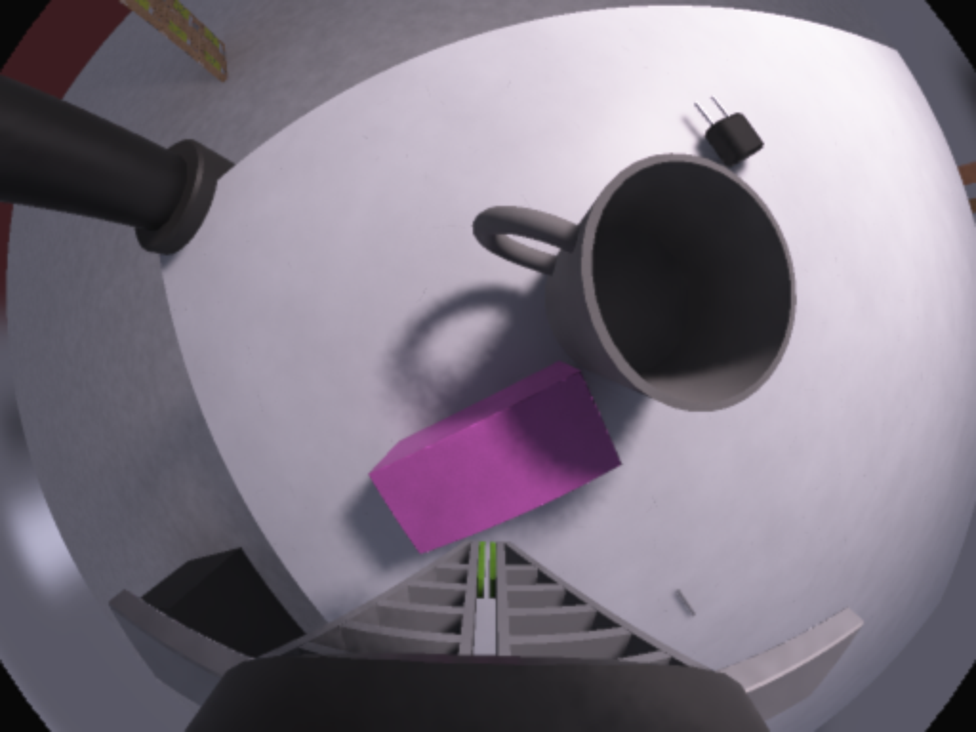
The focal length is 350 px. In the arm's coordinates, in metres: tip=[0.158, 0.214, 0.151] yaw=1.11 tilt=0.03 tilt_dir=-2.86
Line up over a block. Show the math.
Block: at (496, 458)
Spot straight below the gripper: (492, 473)
Offset right in the picture ≈ 0.001 m
Offset up in the picture ≈ 0.006 m
Picture right, in the arm's axes = (cos(yaw), sin(yaw)) = (cos(1.11), sin(1.11)) = (0.445, 0.896)
Picture up, in the arm's axes = (-sin(yaw), cos(yaw)) = (-0.896, 0.445)
Move = offset right × picture right + offset up × picture up = 0.001 × (0.445, 0.896) + 0.006 × (-0.896, 0.445) = (-0.005, 0.004) m
Target = tip + move = (0.158, 0.214) + (-0.005, 0.004) = (0.153, 0.218) m
Distance to move = √((-0.005)² + 0.004²) = 0.006 m
Already lined up (within 0.02 m)? 0.006 < 0.02, so yes
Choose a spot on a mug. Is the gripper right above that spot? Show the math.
Mug: at (664, 281)
Spot straight below the gripper: (492, 473)
Offset right in the picture ≈ 0.089 m
Offset up in the picture ≈ 0.086 m
Picture right, in the arm's axes = (cos(yaw), sin(yaw)) = (cos(1.11), sin(1.11)) = (0.445, 0.896)
Picture up, in the arm's axes = (-sin(yaw), cos(yaw)) = (-0.896, 0.445)
Move = offset right × picture right + offset up × picture up = 0.089 × (0.445, 0.896) + 0.086 × (-0.896, 0.445) = (-0.037, 0.118) m
Target = tip + move = (0.158, 0.214) + (-0.037, 0.118) = (0.121, 0.332) m
Distance to move = √((-0.037)² + 0.118²) = 0.124 m
Lined up (within 0.02 m)? 0.124 ≥ 0.02, so no
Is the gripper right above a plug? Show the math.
Plug: at (731, 136)
Spot straight below the gripper: (492, 473)
Offset right in the picture ≈ 0.136 m
Offset up in the picture ≈ 0.179 m
Picture right, in the arm's axes = (cos(yaw), sin(yaw)) = (cos(1.11), sin(1.11)) = (0.445, 0.896)
Picture up, in the arm's axes = (-sin(yaw), cos(yaw)) = (-0.896, 0.445)
Move = offset right × picture right + offset up × picture up = 0.136 × (0.445, 0.896) + 0.179 × (-0.896, 0.445) = (-0.100, 0.202) m
Target = tip + move = (0.158, 0.214) + (-0.100, 0.202) = (0.058, 0.416) m
Distance to move = √((-0.100)² + 0.202²) = 0.225 m
Lined up (within 0.02 m)? 0.225 ≥ 0.02, so no
